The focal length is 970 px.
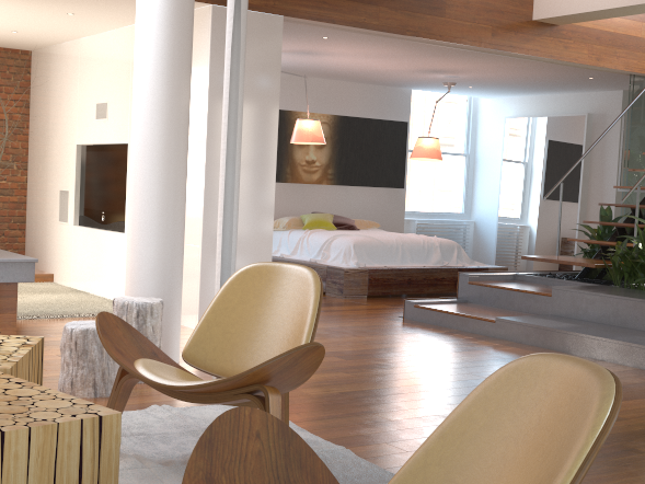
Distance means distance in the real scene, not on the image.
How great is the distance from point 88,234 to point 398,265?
322cm

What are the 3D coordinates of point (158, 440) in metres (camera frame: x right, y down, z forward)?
(-0.66, 0.80, 3.85)

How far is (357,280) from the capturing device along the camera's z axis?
9.30 metres

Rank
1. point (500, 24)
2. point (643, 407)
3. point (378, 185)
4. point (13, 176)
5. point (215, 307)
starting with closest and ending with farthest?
point (215, 307), point (643, 407), point (500, 24), point (13, 176), point (378, 185)

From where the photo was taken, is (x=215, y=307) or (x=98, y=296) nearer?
(x=215, y=307)

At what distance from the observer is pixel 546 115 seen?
1246 centimetres

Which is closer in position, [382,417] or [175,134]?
[382,417]

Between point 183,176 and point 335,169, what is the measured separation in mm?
6546

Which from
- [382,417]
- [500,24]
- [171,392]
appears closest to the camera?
[171,392]

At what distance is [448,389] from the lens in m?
5.27

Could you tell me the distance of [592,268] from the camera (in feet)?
28.4

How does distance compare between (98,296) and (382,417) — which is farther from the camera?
(98,296)

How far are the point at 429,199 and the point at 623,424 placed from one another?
864 centimetres

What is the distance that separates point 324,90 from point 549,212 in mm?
3231

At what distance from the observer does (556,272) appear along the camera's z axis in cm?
907

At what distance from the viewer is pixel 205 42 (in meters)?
6.75

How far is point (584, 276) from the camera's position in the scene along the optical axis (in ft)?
28.2

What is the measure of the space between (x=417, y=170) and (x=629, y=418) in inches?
332

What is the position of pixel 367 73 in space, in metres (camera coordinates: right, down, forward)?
(0.50, -1.90, 11.06)

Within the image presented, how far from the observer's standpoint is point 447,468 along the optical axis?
6.76ft

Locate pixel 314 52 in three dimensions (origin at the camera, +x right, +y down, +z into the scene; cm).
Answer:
(-8, -184, 942)

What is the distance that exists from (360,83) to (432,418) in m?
8.01

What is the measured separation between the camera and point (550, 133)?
1242cm
